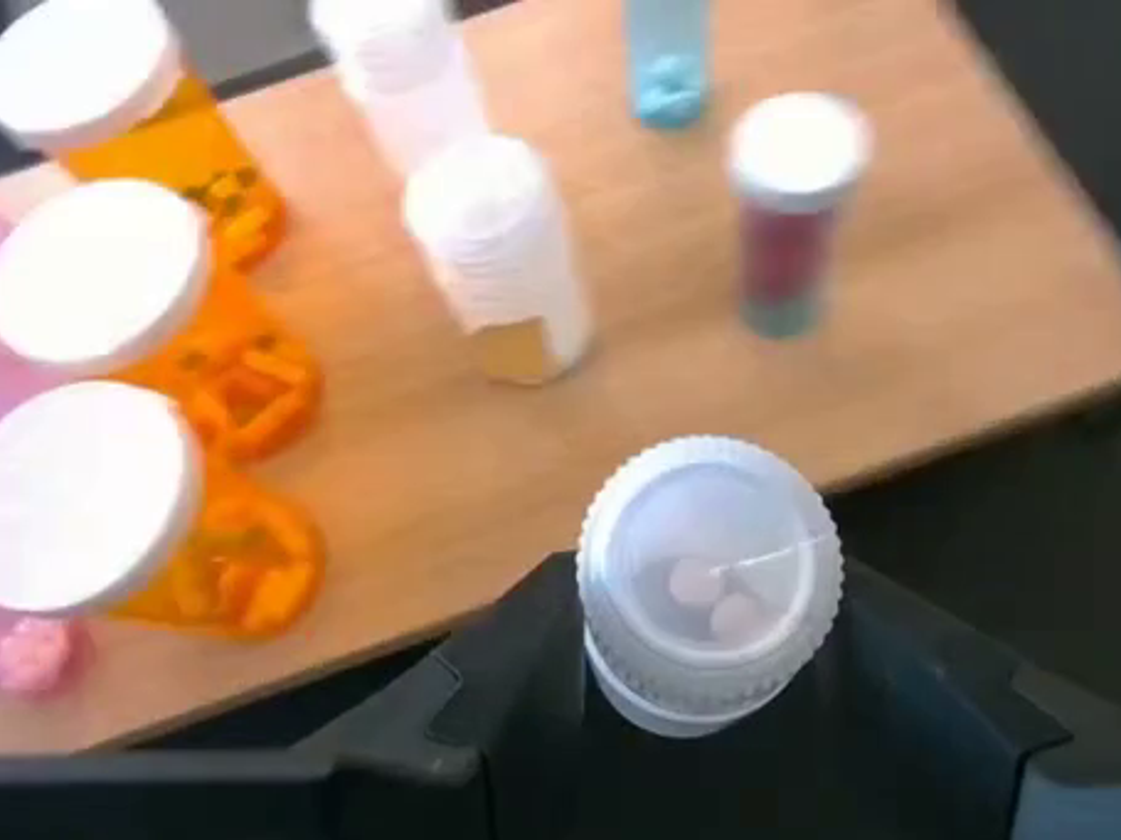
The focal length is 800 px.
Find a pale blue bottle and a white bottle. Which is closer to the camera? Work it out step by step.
Pale blue bottle: pixel (661, 70), depth ~ 22.8 cm
White bottle: pixel (392, 40), depth ~ 19.3 cm
Comparison: 19.3 < 22.8
Answer: white bottle
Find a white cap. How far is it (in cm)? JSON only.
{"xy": [75, 493], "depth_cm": 14.5}
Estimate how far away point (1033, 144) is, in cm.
23.1
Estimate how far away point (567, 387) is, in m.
0.22
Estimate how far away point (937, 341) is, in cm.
21.2
